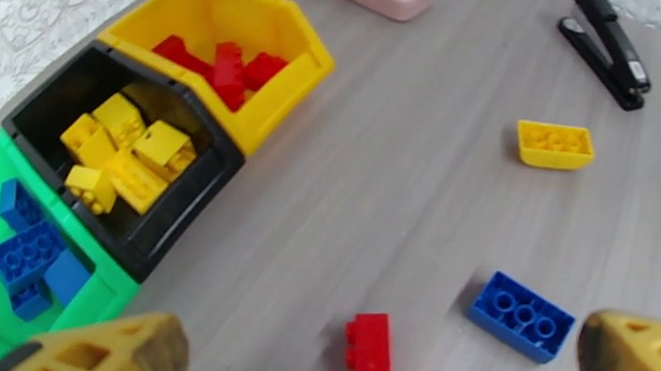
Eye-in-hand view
Q: Cutting the photo along a vertical line between the blue lego located at (511, 312) and the red lego located at (368, 353), which half, right or left, would the blue lego located at (511, 312) end up in?
A: right
Q: Suppose the gripper grabbed at its current spot and missed the blue lego located at (511, 312); from the camera's view, was the blue lego located at (511, 312) to the left or right of the miss?
A: right
